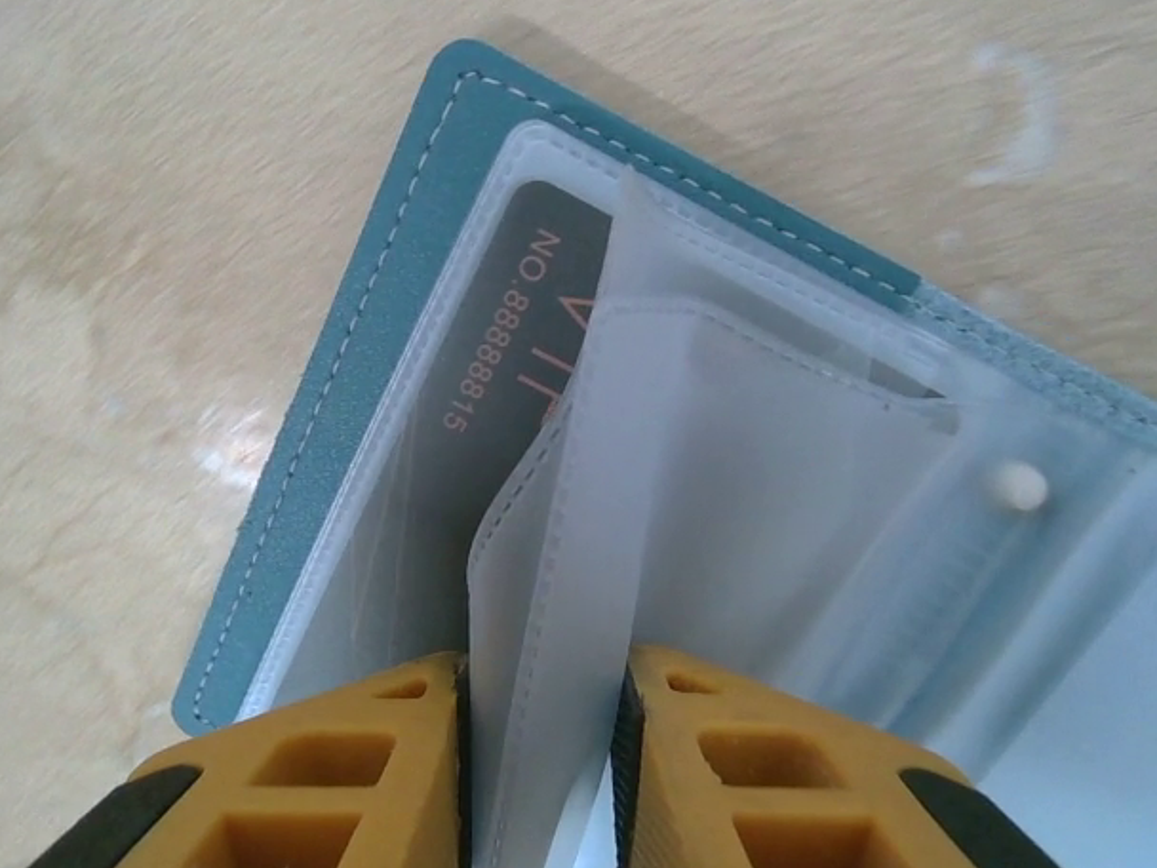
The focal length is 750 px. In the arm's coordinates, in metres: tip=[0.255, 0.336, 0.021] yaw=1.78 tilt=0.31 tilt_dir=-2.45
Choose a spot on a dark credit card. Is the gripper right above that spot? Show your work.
Dark credit card: pixel (520, 332)
Going straight down, the gripper lands at: (549, 682)
Error right in the picture ≈ -0.004 m
Error up in the picture ≈ 0.044 m
Picture right, in the arm's axes = (cos(yaw), sin(yaw)) = (cos(1.78), sin(1.78)) = (-0.208, 0.978)
Picture up, in the arm's axes = (-sin(yaw), cos(yaw)) = (-0.978, -0.208)
Move = error right · picture right + error up · picture up = -0.004 · (-0.208, 0.978) + 0.044 · (-0.978, -0.208) = (-0.042, -0.013) m
New position = tip + move = (0.255, 0.336) + (-0.042, -0.013) = (0.213, 0.323) m
Distance to move = √((-0.042)² + (-0.013)²) = 0.044 m
Lined up (within 0.02 m)? 0.044 ≥ 0.02, so no
